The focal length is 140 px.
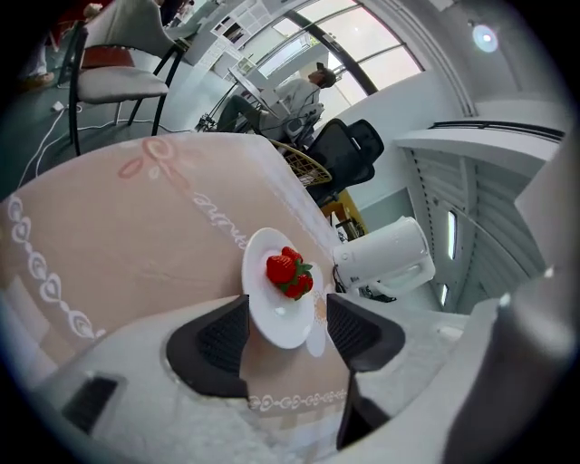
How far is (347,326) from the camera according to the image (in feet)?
0.22

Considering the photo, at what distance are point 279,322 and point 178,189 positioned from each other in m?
0.18

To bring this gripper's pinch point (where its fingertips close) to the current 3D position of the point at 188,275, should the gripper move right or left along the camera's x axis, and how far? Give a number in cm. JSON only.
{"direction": "left", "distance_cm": 9.6}

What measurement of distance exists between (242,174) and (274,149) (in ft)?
0.79

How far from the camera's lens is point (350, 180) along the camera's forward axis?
0.97 meters

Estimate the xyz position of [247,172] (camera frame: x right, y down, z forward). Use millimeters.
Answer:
(-78, -106, 236)

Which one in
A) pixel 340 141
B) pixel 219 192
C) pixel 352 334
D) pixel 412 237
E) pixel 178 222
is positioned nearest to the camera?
pixel 352 334

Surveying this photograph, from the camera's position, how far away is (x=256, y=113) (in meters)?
0.92

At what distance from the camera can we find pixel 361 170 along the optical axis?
88.2 cm

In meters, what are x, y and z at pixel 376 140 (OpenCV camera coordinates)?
(0.586, -0.605, 0.744)

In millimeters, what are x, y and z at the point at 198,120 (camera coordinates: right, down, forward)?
(-988, -1179, 1080)

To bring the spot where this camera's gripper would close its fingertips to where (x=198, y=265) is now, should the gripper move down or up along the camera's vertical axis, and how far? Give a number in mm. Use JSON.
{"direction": "up", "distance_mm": 20}

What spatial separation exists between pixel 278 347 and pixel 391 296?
1.104 ft

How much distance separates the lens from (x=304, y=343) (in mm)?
163

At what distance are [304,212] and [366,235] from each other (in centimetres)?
20.0

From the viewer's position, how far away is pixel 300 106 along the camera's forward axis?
84.2cm

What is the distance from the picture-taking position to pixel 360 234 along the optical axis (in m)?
3.76

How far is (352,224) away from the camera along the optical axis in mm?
3407

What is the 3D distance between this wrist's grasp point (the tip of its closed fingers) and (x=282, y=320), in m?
0.07

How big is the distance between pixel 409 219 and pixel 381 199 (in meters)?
3.90

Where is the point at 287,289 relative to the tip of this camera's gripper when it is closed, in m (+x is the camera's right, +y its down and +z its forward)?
(-0.011, 0.021, 0.052)

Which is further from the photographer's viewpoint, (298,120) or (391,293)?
(298,120)

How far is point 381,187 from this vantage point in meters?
3.17

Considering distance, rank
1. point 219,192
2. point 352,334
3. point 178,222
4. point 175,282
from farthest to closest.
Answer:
point 219,192, point 178,222, point 175,282, point 352,334

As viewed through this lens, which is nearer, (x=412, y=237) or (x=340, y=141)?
(x=412, y=237)

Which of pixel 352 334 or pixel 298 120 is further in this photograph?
pixel 298 120

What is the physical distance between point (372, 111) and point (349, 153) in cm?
297.0
